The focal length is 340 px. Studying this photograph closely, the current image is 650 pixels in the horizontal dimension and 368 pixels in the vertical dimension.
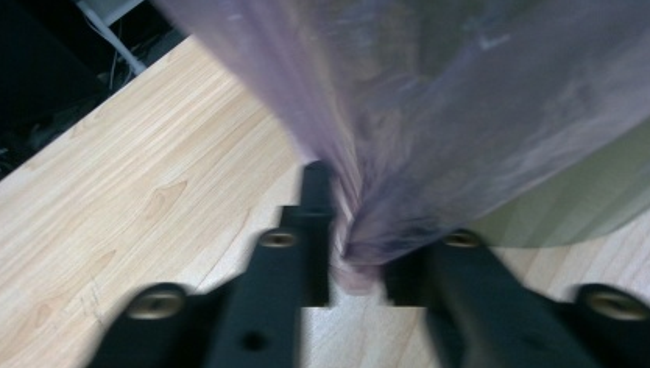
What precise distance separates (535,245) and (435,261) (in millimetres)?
110

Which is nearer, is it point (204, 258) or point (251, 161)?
point (204, 258)

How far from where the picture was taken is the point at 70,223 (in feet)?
0.851

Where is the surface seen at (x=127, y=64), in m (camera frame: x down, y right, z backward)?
(-0.606, -1.005, -1.705)

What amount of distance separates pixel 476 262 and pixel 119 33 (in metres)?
2.106

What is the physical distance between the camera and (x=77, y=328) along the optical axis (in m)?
0.206

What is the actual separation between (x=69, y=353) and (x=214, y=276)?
0.098m

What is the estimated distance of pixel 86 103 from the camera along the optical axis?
5.298 ft

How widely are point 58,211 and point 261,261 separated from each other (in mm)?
288

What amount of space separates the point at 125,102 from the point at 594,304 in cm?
38.1

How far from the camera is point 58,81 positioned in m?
1.385

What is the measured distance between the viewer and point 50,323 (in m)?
0.214

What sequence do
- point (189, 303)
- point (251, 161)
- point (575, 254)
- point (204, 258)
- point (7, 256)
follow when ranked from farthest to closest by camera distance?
point (7, 256) > point (251, 161) > point (204, 258) > point (575, 254) > point (189, 303)

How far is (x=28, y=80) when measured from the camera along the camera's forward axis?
1357 millimetres

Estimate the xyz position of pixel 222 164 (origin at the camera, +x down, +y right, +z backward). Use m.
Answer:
(-0.014, -0.075, -0.245)

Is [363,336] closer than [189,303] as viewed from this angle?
No

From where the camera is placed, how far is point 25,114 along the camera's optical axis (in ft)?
4.903

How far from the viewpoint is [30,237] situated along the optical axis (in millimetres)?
265

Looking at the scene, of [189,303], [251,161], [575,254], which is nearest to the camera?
[189,303]

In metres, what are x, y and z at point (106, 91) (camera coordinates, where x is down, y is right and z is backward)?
(-0.410, -0.965, -1.484)

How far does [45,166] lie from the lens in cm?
31.3

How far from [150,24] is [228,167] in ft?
6.526

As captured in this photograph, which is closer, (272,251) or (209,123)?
(272,251)
